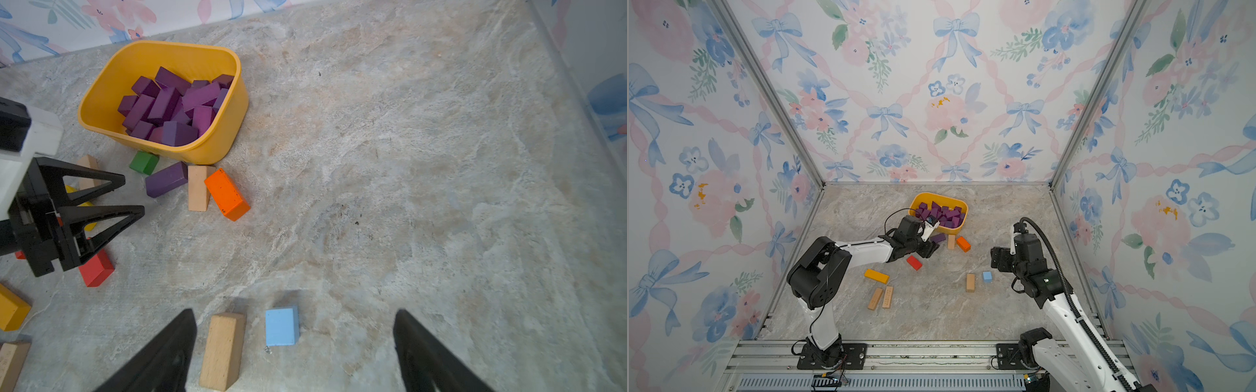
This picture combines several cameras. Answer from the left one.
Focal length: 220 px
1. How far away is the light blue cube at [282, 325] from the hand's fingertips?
Roughly 16.7 centimetres.
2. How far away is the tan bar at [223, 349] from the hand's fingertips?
Roughly 20.0 centimetres.
